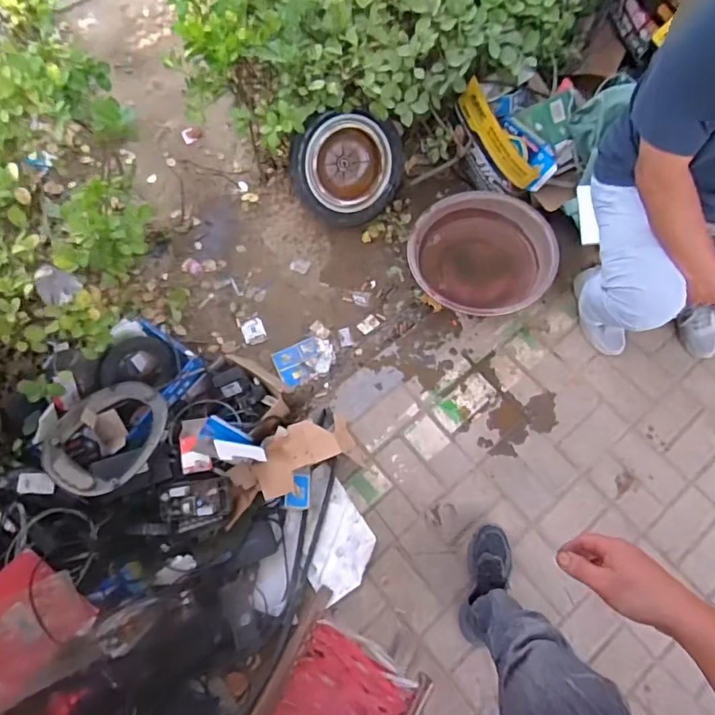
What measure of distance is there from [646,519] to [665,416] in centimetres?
26.8

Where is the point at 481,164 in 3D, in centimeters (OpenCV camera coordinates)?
(34.8, -54.0, 136.9)

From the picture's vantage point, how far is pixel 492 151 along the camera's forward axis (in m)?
1.286

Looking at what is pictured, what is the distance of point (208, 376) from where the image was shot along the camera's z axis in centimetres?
124.0

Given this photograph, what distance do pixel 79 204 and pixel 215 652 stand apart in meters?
1.016

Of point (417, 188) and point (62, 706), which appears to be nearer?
point (62, 706)

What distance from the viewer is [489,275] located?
4.583ft

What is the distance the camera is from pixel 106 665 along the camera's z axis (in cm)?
105.8

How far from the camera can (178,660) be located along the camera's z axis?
109.5 centimetres

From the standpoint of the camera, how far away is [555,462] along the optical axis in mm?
1253

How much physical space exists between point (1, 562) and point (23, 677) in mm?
238

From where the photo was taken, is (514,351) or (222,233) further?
(222,233)

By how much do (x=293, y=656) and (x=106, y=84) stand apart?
4.288ft

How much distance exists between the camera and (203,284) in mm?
1456

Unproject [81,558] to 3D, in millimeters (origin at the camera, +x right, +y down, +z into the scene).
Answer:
(-614, 448, 1089)

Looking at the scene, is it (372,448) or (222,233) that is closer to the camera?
(372,448)

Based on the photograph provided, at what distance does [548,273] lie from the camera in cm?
130.6

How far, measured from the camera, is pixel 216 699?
3.578ft

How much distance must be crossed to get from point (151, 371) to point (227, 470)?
31.9cm

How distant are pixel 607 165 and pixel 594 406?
59.7cm

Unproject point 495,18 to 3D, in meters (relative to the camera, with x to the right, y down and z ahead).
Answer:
(0.329, -0.811, 1.169)
